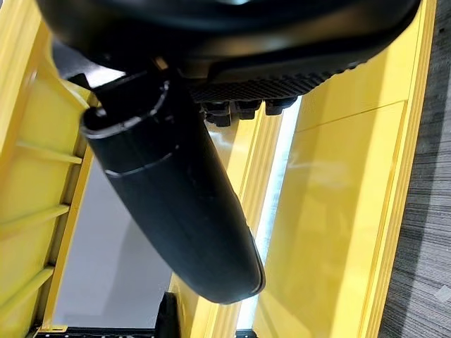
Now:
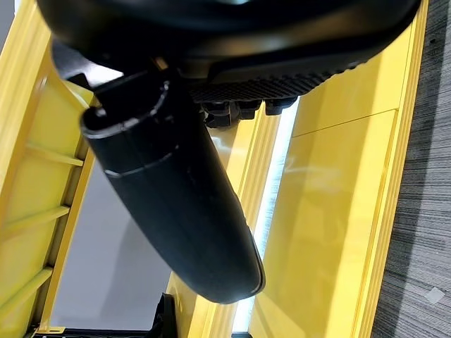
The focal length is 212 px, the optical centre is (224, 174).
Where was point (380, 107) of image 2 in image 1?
[388, 99]
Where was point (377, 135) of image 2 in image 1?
[385, 128]
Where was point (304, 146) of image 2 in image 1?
[308, 141]
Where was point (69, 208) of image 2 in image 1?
[69, 206]
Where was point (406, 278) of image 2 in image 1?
[415, 276]
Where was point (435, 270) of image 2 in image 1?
[445, 268]
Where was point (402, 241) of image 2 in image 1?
[411, 237]
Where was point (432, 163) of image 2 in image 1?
[442, 157]
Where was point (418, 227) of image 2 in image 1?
[428, 224]
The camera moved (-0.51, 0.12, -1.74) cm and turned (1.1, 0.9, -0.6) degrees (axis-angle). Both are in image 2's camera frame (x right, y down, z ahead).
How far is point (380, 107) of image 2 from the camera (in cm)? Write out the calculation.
Match in image 1: (388, 99)
Lens distortion: small
Corrected for the turn = (388, 99) rotated by (-1.1, -0.9, 0.6) degrees = (382, 106)
Shift in x = 382 − 380 = 2 px, too small to triangulate
Estimated depth ≈ 61.9 cm
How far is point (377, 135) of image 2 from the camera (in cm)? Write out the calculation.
Match in image 1: (385, 128)
Lens distortion: small
Corrected for the turn = (385, 128) rotated by (-1.1, -0.9, 0.6) degrees = (380, 134)
Shift in x = 380 − 377 = 3 px, too small to triangulate
Estimated depth ≈ 60.4 cm
